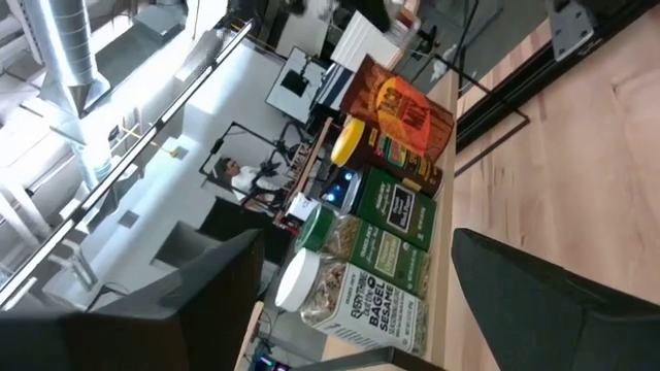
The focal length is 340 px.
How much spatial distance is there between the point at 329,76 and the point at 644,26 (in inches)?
87.04

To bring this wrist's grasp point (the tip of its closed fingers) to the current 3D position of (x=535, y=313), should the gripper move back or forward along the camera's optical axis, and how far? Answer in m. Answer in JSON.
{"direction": "back", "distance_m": 0.040}

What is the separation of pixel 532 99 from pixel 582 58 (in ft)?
0.263

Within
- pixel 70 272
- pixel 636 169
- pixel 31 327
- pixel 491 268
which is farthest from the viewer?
pixel 70 272

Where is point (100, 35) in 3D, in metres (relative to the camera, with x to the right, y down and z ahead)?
(-2.193, -1.447, 3.126)

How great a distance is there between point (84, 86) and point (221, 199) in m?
1.985

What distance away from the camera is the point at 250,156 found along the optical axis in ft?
14.939

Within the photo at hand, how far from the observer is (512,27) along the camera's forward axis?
251.7cm

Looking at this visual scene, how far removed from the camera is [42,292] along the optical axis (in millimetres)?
3397

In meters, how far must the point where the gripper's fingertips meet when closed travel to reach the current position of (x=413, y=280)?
0.171

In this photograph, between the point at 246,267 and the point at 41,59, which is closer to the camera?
the point at 246,267

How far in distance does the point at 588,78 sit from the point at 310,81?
15.798 feet

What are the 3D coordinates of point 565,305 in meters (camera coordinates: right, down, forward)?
(0.044, 0.022, 0.062)

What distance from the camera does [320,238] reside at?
0.251 m

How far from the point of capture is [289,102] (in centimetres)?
482.9

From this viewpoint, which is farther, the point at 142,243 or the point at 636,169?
the point at 142,243

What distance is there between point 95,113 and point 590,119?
3.514 metres

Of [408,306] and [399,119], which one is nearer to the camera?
[408,306]

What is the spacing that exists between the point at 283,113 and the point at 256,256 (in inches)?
193.23

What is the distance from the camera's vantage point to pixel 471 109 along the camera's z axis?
646 millimetres

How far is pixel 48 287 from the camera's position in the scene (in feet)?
11.301

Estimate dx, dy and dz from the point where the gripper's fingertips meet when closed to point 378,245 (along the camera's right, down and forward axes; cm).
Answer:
(2.7, 2.7, 15.8)

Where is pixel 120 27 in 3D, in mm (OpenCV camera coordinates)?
(-2124, -1614, 3309)

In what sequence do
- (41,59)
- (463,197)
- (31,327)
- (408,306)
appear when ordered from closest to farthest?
(31,327)
(408,306)
(463,197)
(41,59)

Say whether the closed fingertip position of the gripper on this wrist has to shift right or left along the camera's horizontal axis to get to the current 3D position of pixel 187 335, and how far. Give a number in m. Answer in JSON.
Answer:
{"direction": "left", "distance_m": 0.037}

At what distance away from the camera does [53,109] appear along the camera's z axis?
107.40 inches

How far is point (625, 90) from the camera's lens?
0.372 metres
